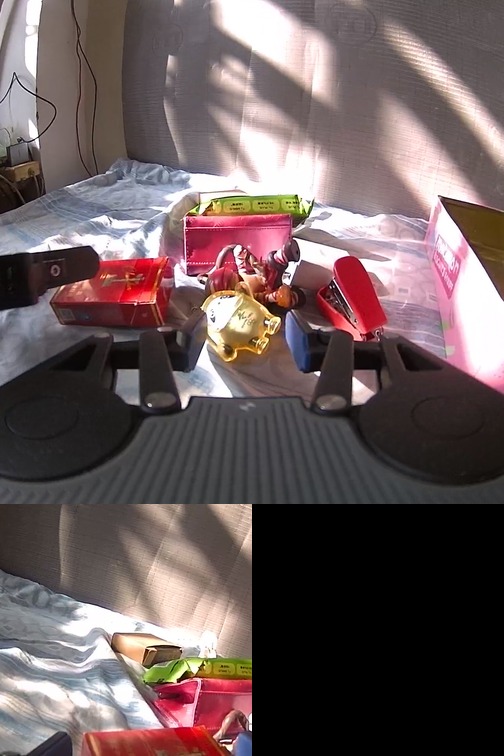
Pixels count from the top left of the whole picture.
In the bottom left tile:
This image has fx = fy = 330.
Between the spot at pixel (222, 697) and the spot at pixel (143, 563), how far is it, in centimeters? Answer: 30 centimeters
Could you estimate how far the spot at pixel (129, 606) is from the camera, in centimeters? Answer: 53 centimeters
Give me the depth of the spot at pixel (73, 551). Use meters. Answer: 0.53 meters
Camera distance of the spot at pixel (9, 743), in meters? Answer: 0.19 meters
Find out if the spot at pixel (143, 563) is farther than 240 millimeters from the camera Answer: yes
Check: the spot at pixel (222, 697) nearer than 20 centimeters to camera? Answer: no
